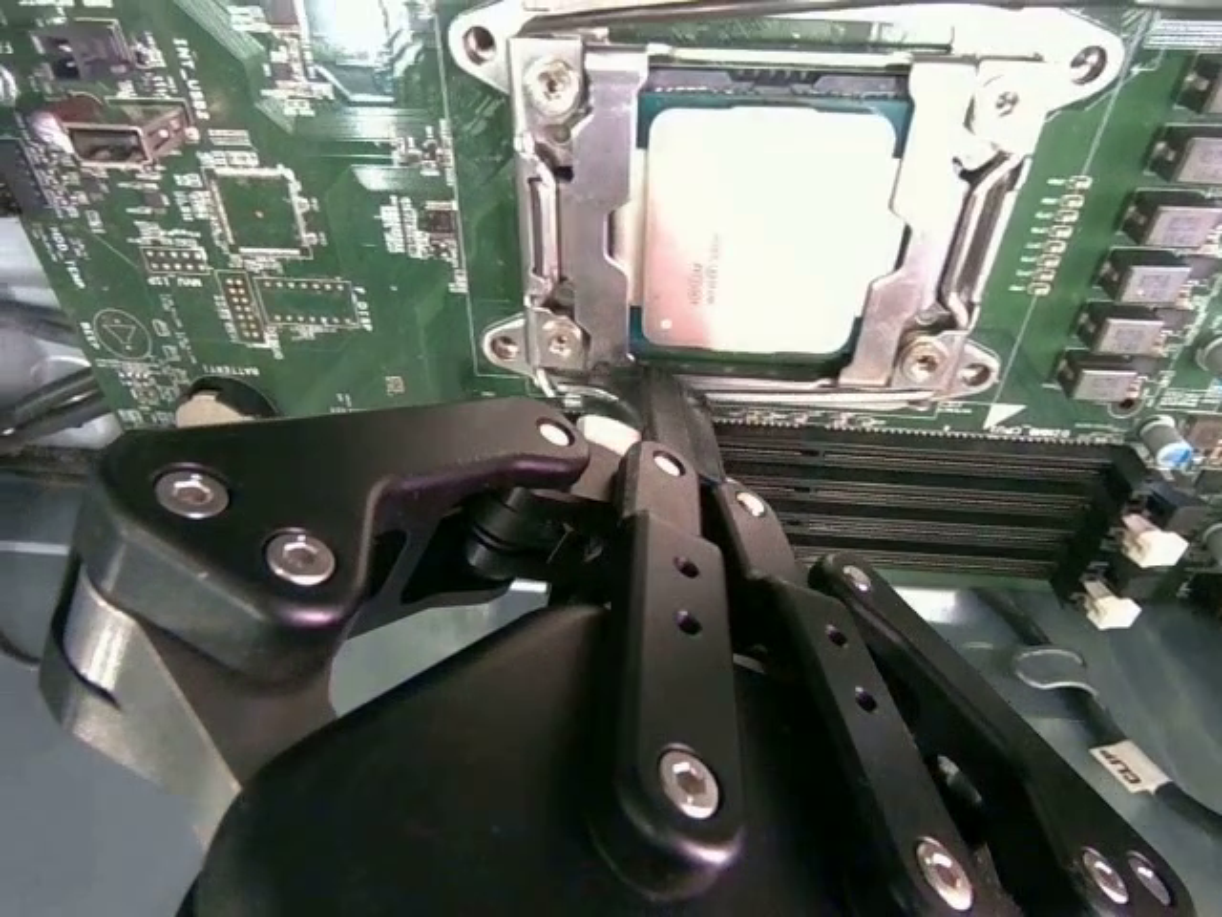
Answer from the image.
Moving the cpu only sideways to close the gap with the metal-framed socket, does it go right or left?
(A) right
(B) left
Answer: B
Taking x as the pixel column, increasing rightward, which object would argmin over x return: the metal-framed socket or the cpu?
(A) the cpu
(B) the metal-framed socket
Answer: B
